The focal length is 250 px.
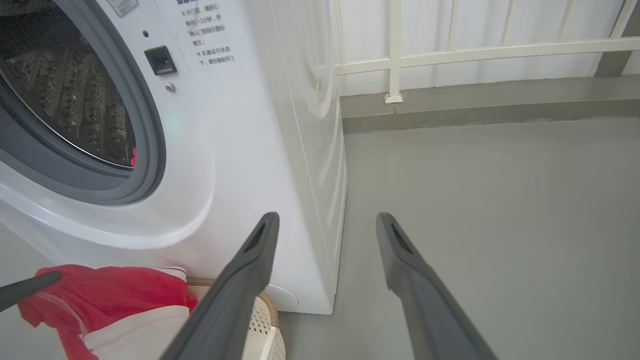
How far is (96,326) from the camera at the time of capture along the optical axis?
9.99 inches

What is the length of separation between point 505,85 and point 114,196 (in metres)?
1.39

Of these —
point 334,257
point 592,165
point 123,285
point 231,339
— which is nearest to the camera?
point 231,339

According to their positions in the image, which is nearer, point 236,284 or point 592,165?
point 236,284

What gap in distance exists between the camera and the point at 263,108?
0.21 metres

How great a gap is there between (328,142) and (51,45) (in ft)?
1.95

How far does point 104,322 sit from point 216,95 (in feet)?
0.90

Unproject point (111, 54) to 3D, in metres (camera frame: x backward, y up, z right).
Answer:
(-0.211, 0.131, -0.186)

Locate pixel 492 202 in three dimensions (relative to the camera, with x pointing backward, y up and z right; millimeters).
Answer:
(-639, -6, 460)

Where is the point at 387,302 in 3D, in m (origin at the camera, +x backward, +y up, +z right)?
(-0.490, -0.205, 0.139)

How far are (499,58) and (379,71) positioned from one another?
0.47 metres

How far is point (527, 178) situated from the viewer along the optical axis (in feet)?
2.24

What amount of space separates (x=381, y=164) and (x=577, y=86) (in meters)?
0.87

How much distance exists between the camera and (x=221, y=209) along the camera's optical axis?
0.992 ft

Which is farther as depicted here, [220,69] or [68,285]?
[68,285]

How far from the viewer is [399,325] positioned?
1.490ft

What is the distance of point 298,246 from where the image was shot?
1.082 ft

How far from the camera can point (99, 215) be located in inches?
15.22

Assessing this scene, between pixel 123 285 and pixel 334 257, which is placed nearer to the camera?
pixel 123 285

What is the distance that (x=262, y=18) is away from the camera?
186 millimetres

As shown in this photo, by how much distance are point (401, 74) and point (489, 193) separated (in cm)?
73.2

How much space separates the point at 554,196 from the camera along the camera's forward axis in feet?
2.03

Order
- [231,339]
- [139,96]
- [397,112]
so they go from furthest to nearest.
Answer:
1. [397,112]
2. [139,96]
3. [231,339]
